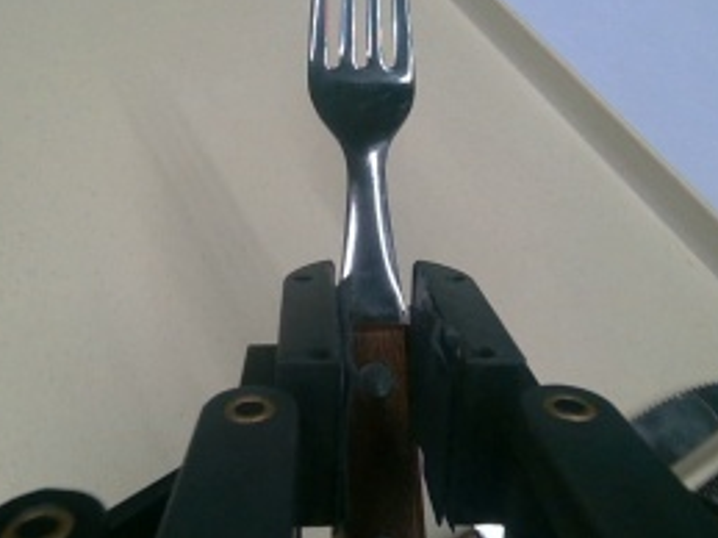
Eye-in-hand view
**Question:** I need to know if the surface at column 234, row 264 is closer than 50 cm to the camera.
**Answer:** Yes.

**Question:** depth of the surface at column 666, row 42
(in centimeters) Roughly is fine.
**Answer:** 29 cm or so.

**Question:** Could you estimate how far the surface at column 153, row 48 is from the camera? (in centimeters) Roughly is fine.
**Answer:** Roughly 23 cm.

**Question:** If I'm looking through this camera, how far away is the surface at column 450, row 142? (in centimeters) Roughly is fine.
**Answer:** It's about 23 cm away.

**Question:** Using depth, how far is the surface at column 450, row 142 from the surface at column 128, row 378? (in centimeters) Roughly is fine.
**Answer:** Straight line: 14 cm.

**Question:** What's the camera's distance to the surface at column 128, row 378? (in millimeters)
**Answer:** 160 mm from the camera.

